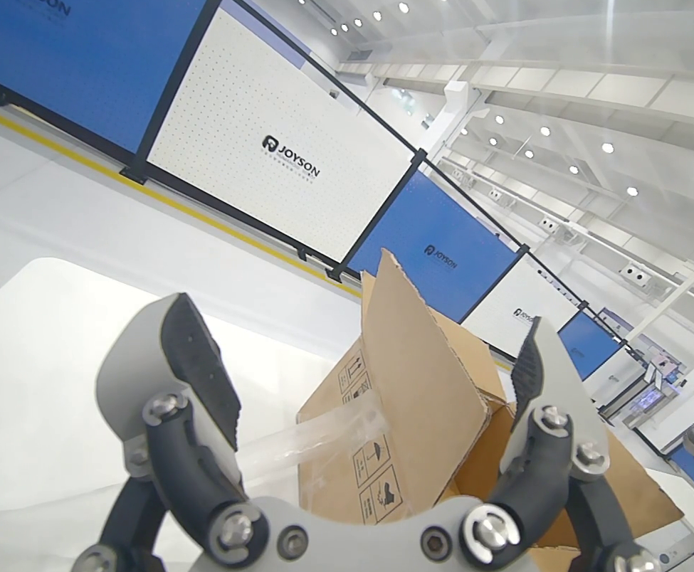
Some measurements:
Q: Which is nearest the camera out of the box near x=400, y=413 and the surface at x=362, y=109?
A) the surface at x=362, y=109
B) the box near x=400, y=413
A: B
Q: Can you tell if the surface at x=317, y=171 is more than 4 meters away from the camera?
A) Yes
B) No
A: B
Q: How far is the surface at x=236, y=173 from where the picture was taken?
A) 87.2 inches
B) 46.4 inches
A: A
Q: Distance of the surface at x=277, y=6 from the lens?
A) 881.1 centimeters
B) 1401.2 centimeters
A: A
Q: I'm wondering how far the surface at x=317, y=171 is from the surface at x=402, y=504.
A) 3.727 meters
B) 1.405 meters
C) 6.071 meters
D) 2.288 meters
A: D
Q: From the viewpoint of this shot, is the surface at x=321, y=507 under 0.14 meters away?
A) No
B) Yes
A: A
